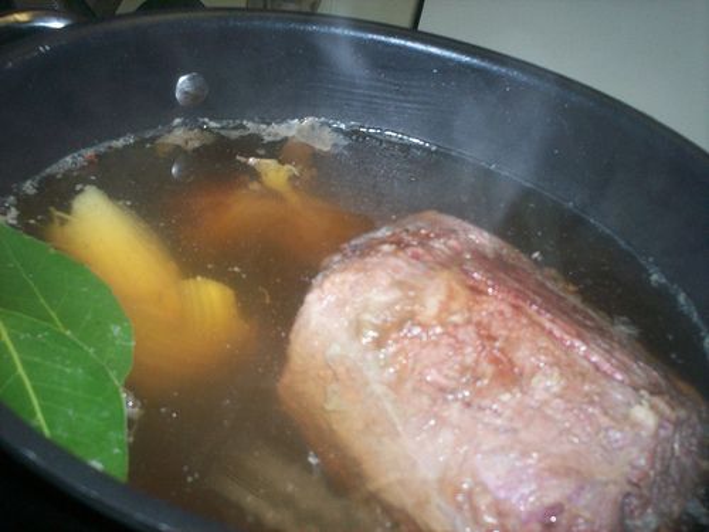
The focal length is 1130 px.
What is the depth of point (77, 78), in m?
0.46
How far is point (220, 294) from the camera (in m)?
0.44
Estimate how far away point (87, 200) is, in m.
0.47
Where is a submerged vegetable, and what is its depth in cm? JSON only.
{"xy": [152, 294], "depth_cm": 43.4}
